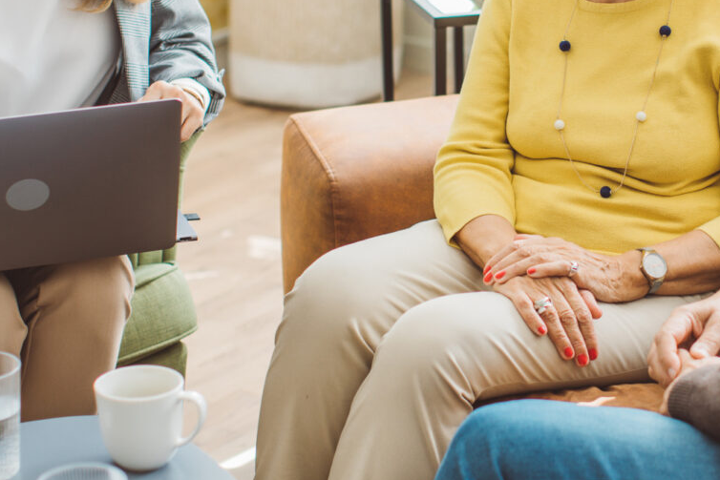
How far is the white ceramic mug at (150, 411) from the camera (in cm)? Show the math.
Edges: (97, 413), (207, 413)
True size ≈ 10.9 cm
Apparent size = 207 − 97 = 110 px
Focal length ≈ 1340 px
Distance = focal length × true size / apparent size = 1340 × 10.9 / 110 = 132.8 cm
